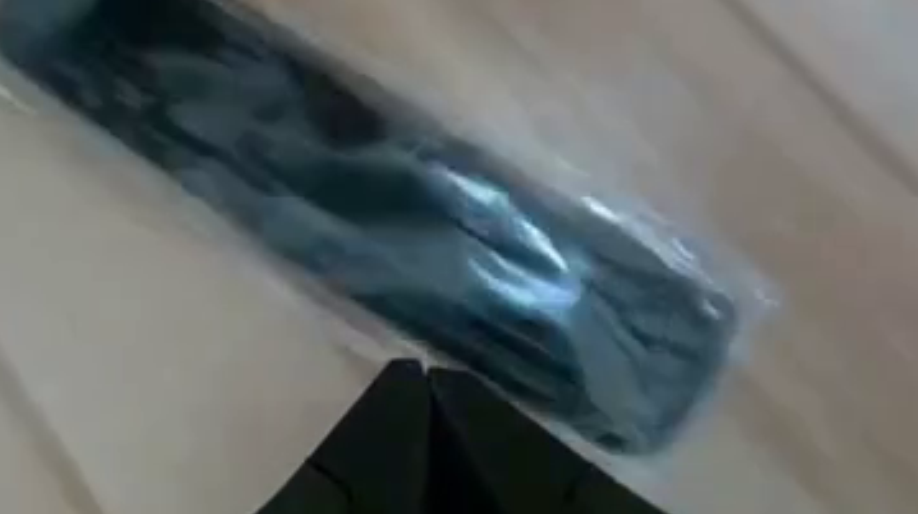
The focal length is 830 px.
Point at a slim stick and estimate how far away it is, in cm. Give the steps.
Location: (372, 195)
Edge pixels: (304, 275), (401, 104)
Span in pixels = √((401 - 304)² + (275 - 104)²) = 197 px
Real span ≈ 3.0 cm
Depth = focal length × real span / span in pixels = 830 × 3.0 / 197 = 12.6 cm
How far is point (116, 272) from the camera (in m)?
0.131
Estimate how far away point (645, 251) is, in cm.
11.8
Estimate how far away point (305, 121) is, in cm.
12.9
